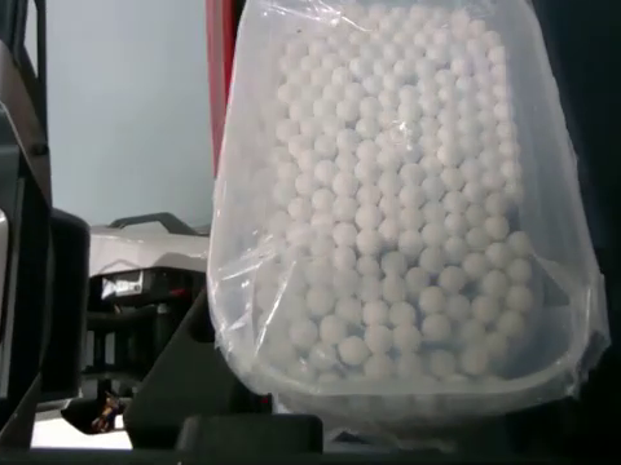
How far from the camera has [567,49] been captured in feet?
0.608

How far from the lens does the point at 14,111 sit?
32.1 cm

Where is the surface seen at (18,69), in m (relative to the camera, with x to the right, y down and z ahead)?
(-0.218, -0.123, 0.332)

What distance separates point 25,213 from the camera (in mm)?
319

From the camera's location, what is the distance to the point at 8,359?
0.288 meters

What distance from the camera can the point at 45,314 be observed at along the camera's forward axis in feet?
1.133

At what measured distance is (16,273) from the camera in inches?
11.97

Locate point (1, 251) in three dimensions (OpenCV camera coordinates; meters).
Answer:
(-0.205, 0.013, 0.296)

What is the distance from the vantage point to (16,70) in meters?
0.329

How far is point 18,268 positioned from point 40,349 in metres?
0.068

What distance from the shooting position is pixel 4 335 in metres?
0.291

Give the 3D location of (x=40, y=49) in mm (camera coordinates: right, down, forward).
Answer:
(-223, -152, 367)

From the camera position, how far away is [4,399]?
28.3cm

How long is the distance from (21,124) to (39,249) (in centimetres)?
9.4
